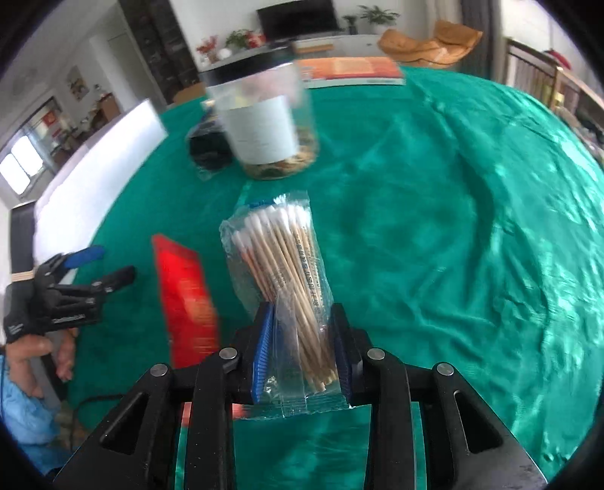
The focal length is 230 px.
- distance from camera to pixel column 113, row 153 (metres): 0.27
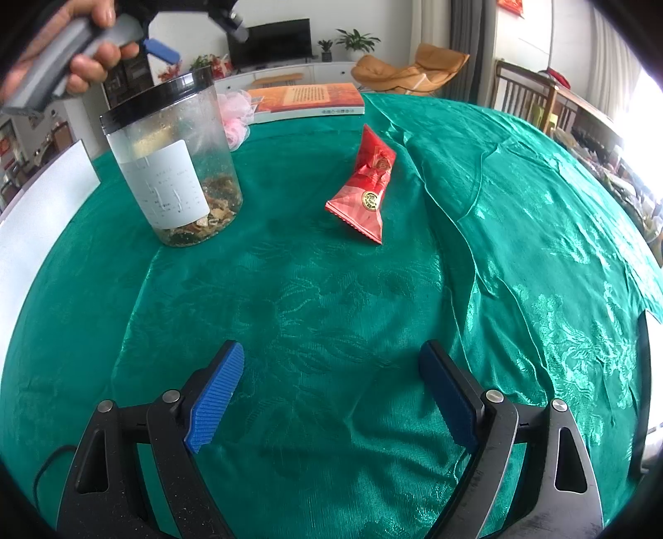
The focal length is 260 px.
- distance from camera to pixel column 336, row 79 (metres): 2.02
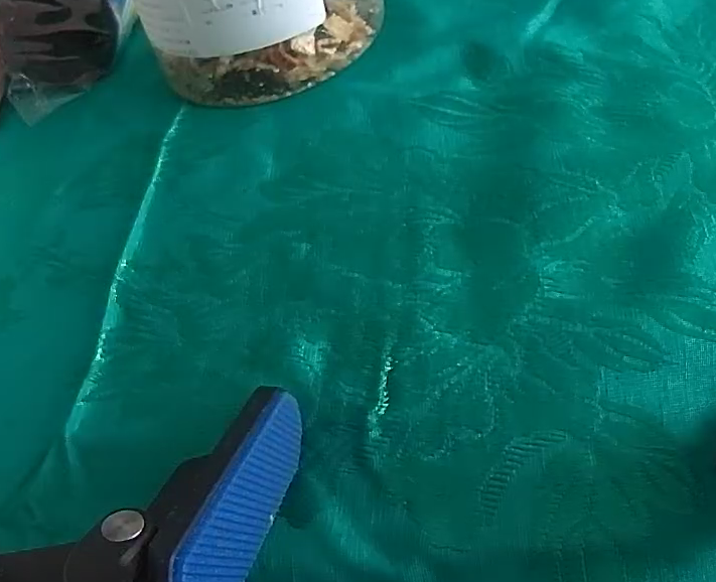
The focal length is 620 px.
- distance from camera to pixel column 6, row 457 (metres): 0.14
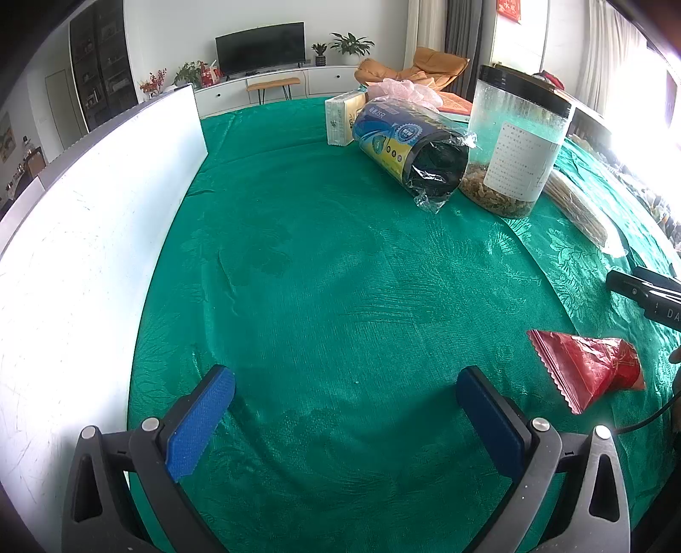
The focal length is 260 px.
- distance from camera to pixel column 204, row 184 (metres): 0.21
